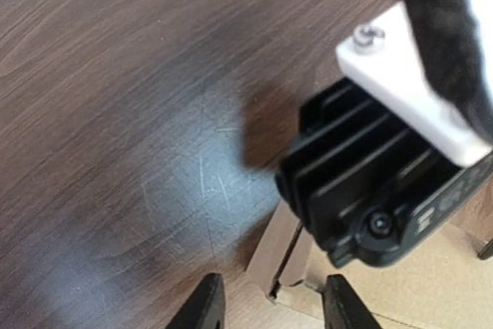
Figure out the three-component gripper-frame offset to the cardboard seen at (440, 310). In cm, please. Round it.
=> right 7 centimetres; down 3 centimetres; forward 0 centimetres
